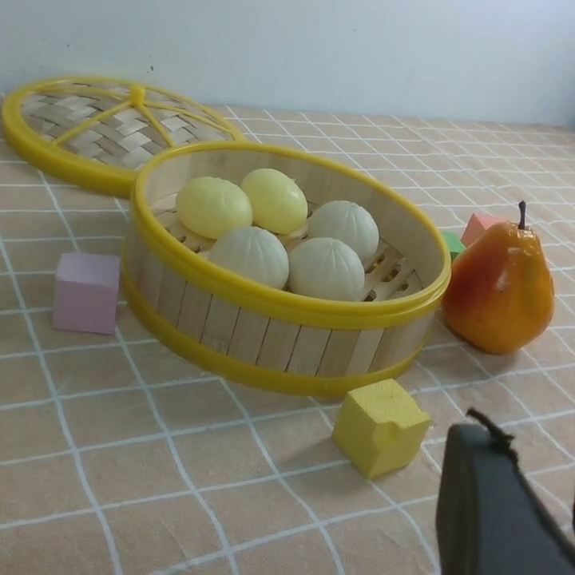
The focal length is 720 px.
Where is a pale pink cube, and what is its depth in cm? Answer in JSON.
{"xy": [86, 270], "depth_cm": 42.3}
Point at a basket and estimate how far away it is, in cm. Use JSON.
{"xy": [285, 342], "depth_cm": 41.4}
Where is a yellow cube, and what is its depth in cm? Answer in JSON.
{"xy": [381, 426], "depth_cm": 37.9}
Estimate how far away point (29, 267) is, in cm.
47.2
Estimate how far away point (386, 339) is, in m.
0.434
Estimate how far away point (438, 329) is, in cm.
54.1
